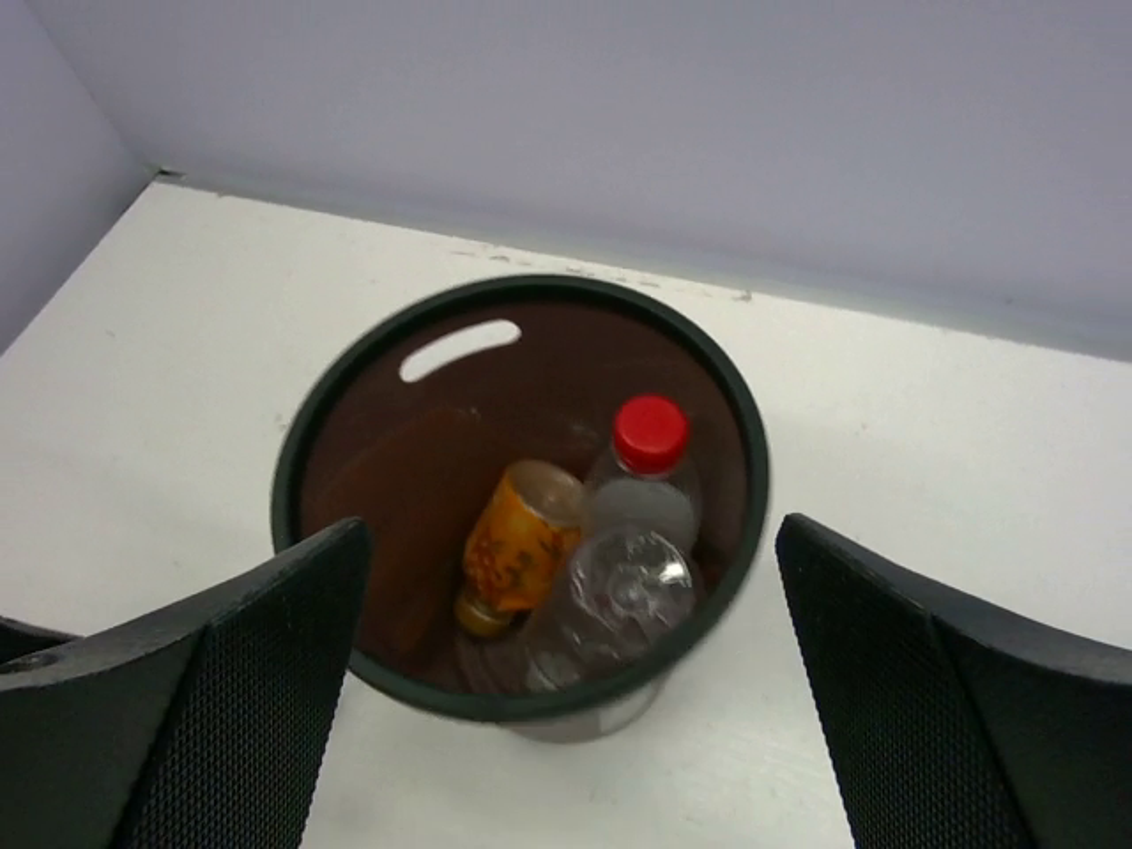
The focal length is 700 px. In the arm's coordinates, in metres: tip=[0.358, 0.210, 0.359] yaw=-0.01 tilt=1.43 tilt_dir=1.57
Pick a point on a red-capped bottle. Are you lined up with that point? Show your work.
Red-capped bottle: pixel (648, 464)
Spot straight below the gripper: (606, 674)
Error right in the image ≈ 0.019 m
Error up in the image ≈ 0.081 m
Image right, in the arm's axes = (cos(yaw), sin(yaw)) = (cos(-0.01), sin(-0.01)) = (1.000, -0.010)
Image up, in the arm's axes = (-sin(yaw), cos(yaw)) = (0.010, 1.000)
Move = error right · image right + error up · image up = 0.019 · (1.000, -0.010) + 0.081 · (0.010, 1.000) = (0.020, 0.081) m
Target = tip + move = (0.358, 0.210) + (0.020, 0.081) = (0.378, 0.291) m
Distance to move = √(0.020² + 0.081²) = 0.083 m
Lined up (within 0.02 m)? 0.083 ≥ 0.02, so no
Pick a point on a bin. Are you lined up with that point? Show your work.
Bin: pixel (531, 285)
Spot straight below the gripper: (606, 674)
Error right in the image ≈ -0.030 m
Error up in the image ≈ 0.163 m
Image right, in the arm's axes = (cos(yaw), sin(yaw)) = (cos(-0.01), sin(-0.01)) = (1.000, -0.010)
Image up, in the arm's axes = (-sin(yaw), cos(yaw)) = (0.010, 1.000)
Move = error right · image right + error up · image up = -0.030 · (1.000, -0.010) + 0.163 · (0.010, 1.000) = (-0.028, 0.163) m
Target = tip + move = (0.358, 0.210) + (-0.028, 0.163) = (0.330, 0.373) m
Distance to move = √((-0.028)² + 0.163²) = 0.165 m
Lined up (within 0.02 m)? 0.165 ≥ 0.02, so no
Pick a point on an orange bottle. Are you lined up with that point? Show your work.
Orange bottle: pixel (515, 547)
Spot straight below the gripper: (606, 674)
Error right in the image ≈ -0.055 m
Error up in the image ≈ 0.091 m
Image right, in the arm's axes = (cos(yaw), sin(yaw)) = (cos(-0.01), sin(-0.01)) = (1.000, -0.010)
Image up, in the arm's axes = (-sin(yaw), cos(yaw)) = (0.010, 1.000)
Move = error right · image right + error up · image up = -0.055 · (1.000, -0.010) + 0.091 · (0.010, 1.000) = (-0.054, 0.092) m
Target = tip + move = (0.358, 0.210) + (-0.054, 0.092) = (0.304, 0.302) m
Distance to move = √((-0.054)² + 0.092²) = 0.107 m
Lined up (within 0.02 m)? 0.107 ≥ 0.02, so no
